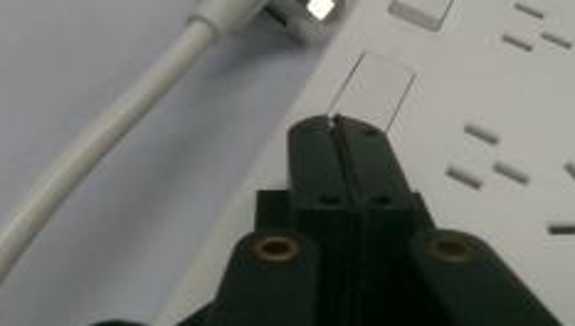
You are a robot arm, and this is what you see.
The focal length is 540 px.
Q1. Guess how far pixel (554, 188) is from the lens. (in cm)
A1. 12.0 centimeters

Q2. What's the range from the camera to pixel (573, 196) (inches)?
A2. 4.7 inches

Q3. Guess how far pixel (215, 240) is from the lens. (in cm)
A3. 10.4 centimeters

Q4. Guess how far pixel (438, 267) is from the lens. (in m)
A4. 0.069 meters

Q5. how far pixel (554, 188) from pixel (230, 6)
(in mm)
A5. 89 millimeters

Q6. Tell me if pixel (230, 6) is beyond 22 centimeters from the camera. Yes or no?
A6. no

